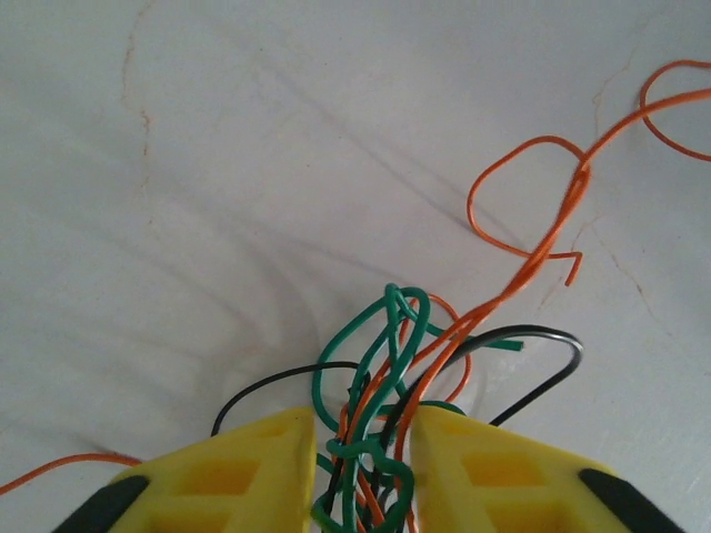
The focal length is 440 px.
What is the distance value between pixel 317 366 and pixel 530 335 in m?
0.078

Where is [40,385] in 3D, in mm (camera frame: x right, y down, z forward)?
(-92, 35, 126)

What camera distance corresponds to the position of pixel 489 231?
15.8 cm

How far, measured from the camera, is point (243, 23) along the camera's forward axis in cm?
14.0

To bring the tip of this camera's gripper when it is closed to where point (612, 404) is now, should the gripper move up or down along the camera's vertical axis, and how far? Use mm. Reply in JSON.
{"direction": "down", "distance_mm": 19}

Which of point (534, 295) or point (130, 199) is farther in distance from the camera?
point (534, 295)

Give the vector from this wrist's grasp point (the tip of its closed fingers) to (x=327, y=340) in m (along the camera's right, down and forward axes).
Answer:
(-0.011, -0.010, 0.051)

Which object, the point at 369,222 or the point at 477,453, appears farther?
the point at 369,222

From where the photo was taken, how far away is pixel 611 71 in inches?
6.70

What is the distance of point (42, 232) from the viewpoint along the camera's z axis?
127 millimetres

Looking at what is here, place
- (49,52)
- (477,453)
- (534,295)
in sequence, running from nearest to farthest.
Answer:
(477,453) < (49,52) < (534,295)

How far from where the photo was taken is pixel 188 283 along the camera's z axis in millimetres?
136

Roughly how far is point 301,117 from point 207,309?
69mm

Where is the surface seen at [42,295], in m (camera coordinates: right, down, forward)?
(-0.092, 0.009, 0.127)

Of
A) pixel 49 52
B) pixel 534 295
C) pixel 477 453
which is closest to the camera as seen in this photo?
pixel 477 453

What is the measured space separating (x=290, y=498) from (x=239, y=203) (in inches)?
3.75

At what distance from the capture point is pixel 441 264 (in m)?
0.154

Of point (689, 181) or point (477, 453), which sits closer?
point (477, 453)

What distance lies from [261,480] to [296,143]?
0.107m

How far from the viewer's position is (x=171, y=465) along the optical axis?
67 mm

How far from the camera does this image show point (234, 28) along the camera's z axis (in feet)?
0.458

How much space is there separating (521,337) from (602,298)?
3.8cm

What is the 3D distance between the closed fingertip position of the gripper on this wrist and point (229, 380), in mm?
61

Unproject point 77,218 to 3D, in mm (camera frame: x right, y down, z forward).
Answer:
(-83, -14, 129)

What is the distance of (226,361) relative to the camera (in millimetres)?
138

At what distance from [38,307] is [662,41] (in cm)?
24.6

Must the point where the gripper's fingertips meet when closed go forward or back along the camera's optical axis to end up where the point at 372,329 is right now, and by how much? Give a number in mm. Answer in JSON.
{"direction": "forward", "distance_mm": 54}
